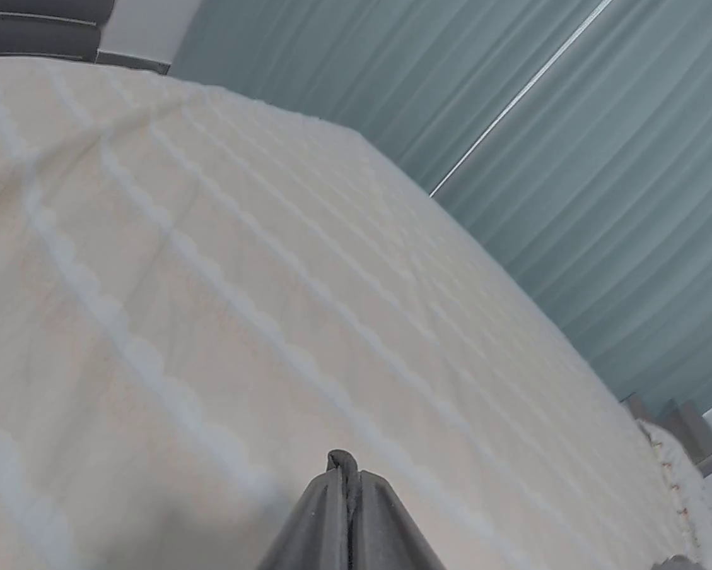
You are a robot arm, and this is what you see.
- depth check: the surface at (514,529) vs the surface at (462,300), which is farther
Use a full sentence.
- From the camera's viewpoint, the farther of the surface at (514,529) and the surface at (462,300) is the surface at (462,300).
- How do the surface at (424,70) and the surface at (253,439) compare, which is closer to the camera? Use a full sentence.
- Out of the surface at (424,70) and the surface at (253,439), closest to the camera is the surface at (253,439).
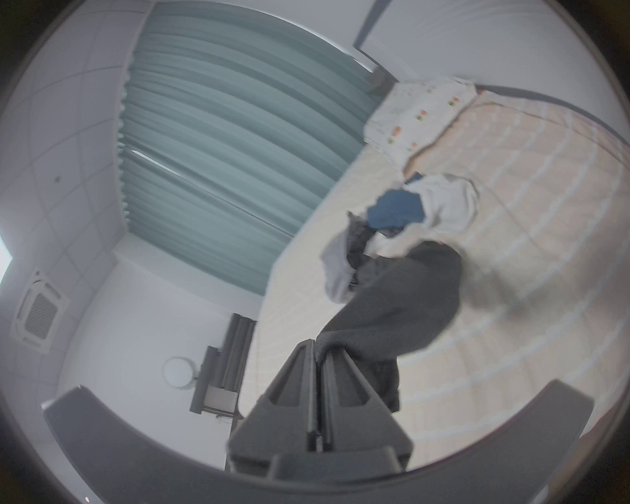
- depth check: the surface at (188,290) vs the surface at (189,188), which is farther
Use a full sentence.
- From the camera's viewpoint, the farther of the surface at (188,290) and the surface at (189,188) is the surface at (188,290).
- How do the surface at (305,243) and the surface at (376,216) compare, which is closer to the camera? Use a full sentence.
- Out of the surface at (305,243) and the surface at (376,216), closest to the camera is the surface at (376,216).
